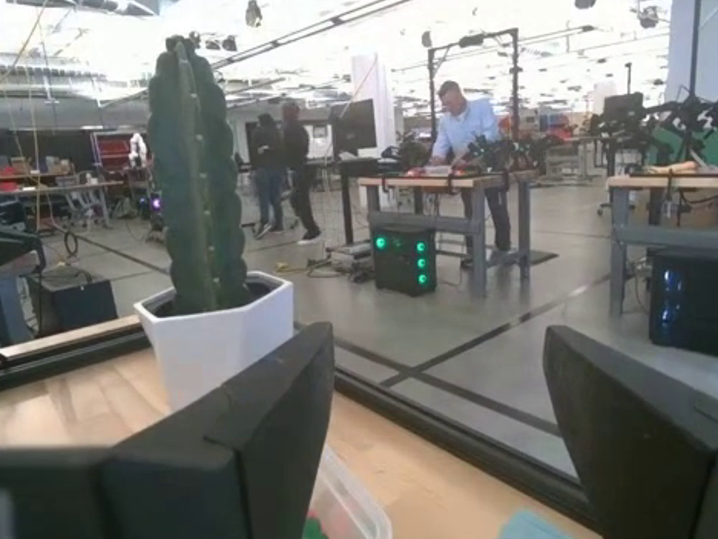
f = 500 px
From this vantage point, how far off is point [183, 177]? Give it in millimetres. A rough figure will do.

427 mm

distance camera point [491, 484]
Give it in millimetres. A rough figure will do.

373 mm

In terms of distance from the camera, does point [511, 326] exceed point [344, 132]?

no

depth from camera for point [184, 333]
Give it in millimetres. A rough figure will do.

417 mm

